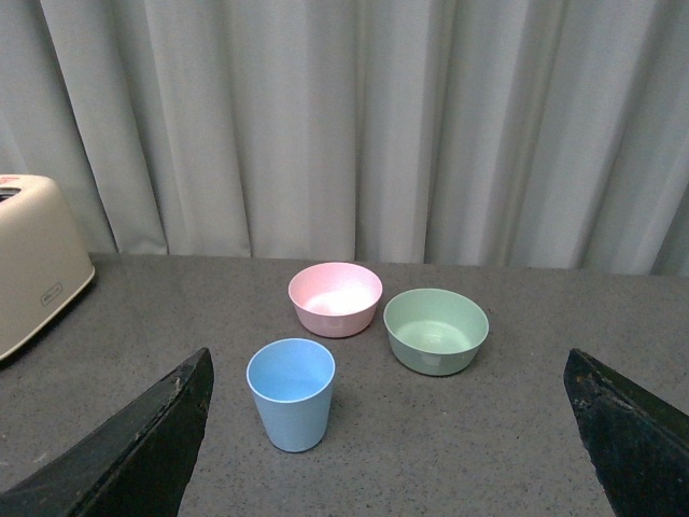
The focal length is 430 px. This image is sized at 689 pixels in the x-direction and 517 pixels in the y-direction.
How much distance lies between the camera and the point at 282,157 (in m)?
0.623

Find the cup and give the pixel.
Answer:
(292,392)

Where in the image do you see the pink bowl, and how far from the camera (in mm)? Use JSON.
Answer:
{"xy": [335, 299], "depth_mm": 603}

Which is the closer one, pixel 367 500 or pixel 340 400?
pixel 367 500

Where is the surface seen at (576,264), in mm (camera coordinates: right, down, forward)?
(383, 1, 705)

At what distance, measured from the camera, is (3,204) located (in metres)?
0.491

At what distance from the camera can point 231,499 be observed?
35.8 centimetres

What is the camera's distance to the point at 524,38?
0.530 metres

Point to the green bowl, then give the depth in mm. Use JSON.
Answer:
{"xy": [435, 331], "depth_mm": 541}

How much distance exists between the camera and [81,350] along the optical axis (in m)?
0.520

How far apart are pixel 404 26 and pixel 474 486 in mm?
513

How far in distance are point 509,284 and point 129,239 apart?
2.022 feet

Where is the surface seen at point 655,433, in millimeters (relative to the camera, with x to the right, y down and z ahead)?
(54, 29, 74)

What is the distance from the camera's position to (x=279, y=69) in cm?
55.6

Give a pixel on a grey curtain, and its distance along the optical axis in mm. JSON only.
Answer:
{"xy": [355, 120], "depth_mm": 608}

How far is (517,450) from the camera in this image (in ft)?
1.304

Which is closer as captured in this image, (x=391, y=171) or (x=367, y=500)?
(x=367, y=500)

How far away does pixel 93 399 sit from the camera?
0.455m

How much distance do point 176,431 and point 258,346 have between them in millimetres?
454

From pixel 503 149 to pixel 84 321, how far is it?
624 mm

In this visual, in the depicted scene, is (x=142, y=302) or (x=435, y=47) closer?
(x=435, y=47)
